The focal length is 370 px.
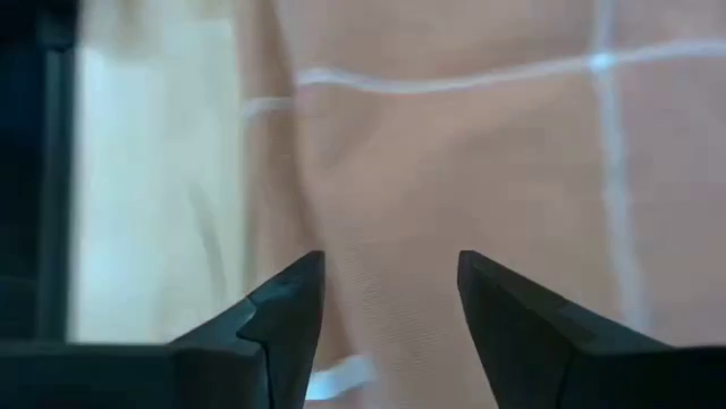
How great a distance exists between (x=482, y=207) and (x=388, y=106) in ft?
0.217

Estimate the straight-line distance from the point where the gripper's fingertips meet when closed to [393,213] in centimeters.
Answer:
6.9

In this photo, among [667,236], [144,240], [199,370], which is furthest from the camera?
[144,240]

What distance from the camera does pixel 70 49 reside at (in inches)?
8.14

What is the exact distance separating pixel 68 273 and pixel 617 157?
28.5 centimetres

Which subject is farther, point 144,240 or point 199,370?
point 144,240

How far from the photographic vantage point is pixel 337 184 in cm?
18.2

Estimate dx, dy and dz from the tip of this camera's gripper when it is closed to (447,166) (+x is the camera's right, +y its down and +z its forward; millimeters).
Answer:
(30, -36, 65)

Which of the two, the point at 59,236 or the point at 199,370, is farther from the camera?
the point at 59,236

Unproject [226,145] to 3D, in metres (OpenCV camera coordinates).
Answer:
(-0.071, -0.030, 0.191)

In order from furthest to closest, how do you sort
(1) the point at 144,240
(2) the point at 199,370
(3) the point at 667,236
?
(1) the point at 144,240 > (3) the point at 667,236 > (2) the point at 199,370

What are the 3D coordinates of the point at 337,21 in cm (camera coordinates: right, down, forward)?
(-1.3, -9.3, 18.6)

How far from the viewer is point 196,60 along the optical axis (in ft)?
0.643

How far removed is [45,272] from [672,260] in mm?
312

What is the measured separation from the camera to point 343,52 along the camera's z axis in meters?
0.185

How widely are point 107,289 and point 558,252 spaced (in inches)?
9.07

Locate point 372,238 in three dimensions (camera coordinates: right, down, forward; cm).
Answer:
(0.5, 1.6, 17.7)

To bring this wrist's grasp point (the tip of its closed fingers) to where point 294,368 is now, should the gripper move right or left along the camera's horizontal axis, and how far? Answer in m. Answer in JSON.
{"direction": "left", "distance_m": 0.023}

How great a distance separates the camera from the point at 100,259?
19.9 centimetres

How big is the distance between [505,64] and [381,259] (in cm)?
11.0

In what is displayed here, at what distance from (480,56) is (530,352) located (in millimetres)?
147

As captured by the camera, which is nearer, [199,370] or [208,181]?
[199,370]

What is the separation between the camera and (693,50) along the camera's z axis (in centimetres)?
16.2

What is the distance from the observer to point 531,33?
172 mm

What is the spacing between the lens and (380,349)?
17.3cm

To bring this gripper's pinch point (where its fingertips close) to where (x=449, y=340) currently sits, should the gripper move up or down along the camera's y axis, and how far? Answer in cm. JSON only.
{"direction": "down", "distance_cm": 4.4}

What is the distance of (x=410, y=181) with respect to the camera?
0.578 ft
